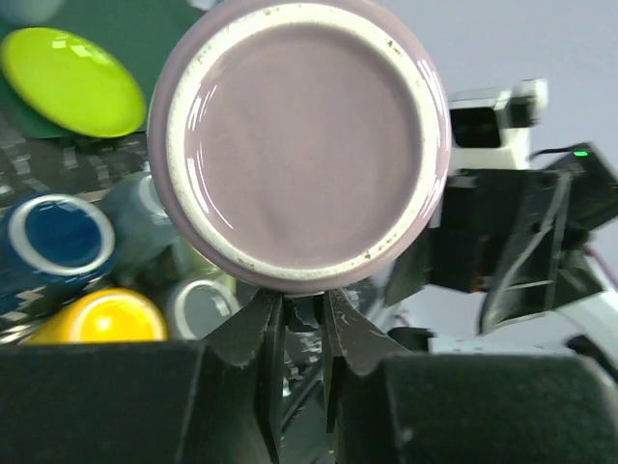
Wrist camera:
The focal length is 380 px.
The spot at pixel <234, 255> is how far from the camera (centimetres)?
~10 cm
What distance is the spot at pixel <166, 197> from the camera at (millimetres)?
~93 mm
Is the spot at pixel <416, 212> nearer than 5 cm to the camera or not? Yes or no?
no
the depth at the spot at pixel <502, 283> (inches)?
~9 in
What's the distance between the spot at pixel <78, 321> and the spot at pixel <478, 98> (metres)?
~0.34 m
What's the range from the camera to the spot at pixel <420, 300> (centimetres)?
~91 cm
